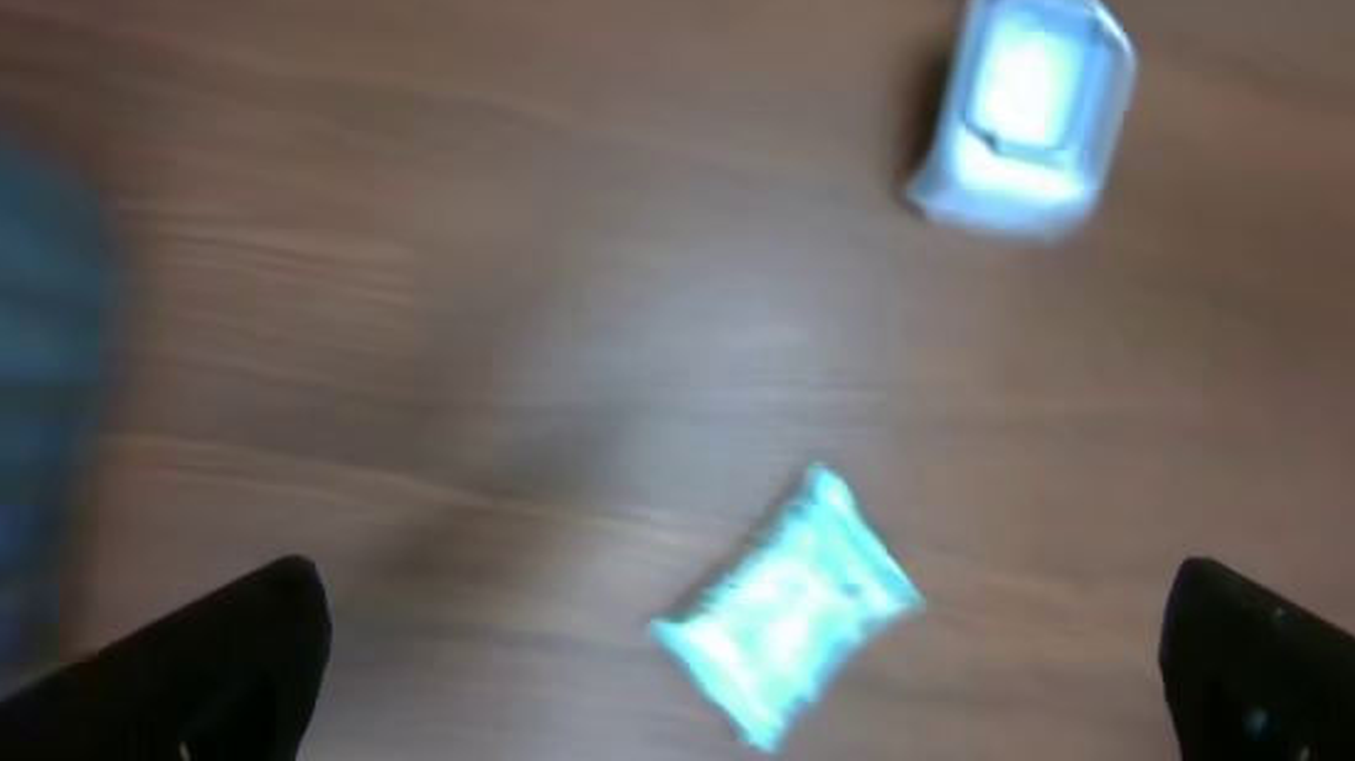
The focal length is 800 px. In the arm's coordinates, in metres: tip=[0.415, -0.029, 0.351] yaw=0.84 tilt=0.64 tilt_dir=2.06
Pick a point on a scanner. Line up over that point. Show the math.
Scanner: at (1023, 102)
Going straight down, the gripper lands at: (571, 470)
Offset right in the picture ≈ 0.239 m
Offset up in the picture ≈ 0.206 m
Picture right, in the arm's axes = (cos(yaw), sin(yaw)) = (cos(0.84), sin(0.84)) = (0.667, 0.745)
Picture up, in the arm's axes = (-sin(yaw), cos(yaw)) = (-0.745, 0.667)
Move = offset right × picture right + offset up × picture up = 0.239 × (0.667, 0.745) + 0.206 × (-0.745, 0.667) = (0.006, 0.315) m
Goal = tip + move = (0.415, -0.029) + (0.006, 0.315) = (0.421, 0.286) m
Distance to move = √(0.006² + 0.315²) = 0.315 m
Lined up before the move (within 0.02 m)? 0.315 ≥ 0.02, so no
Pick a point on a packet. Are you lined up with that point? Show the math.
Packet: at (789, 599)
Going straight down, the gripper lands at: (571, 470)
Offset right in the picture ≈ 0.117 m
Offset up in the picture ≈ -0.069 m
Picture right, in the arm's axes = (cos(yaw), sin(yaw)) = (cos(0.84), sin(0.84)) = (0.667, 0.745)
Picture up, in the arm's axes = (-sin(yaw), cos(yaw)) = (-0.745, 0.667)
Move = offset right × picture right + offset up × picture up = 0.117 × (0.667, 0.745) + (-0.069) × (-0.745, 0.667) = (0.129, 0.041) m
Goal = tip + move = (0.415, -0.029) + (0.129, 0.041) = (0.544, 0.012) m
Distance to move = √(0.129² + 0.041²) = 0.135 m
Lined up (within 0.02 m)? 0.135 ≥ 0.02, so no
